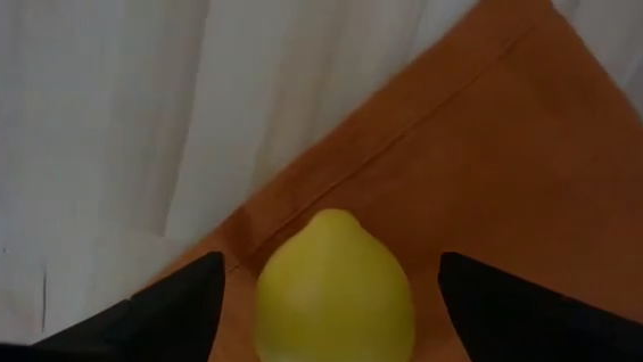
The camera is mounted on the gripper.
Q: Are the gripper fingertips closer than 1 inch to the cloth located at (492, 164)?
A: Nope.
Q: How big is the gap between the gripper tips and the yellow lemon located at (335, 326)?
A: 2.8 centimetres.
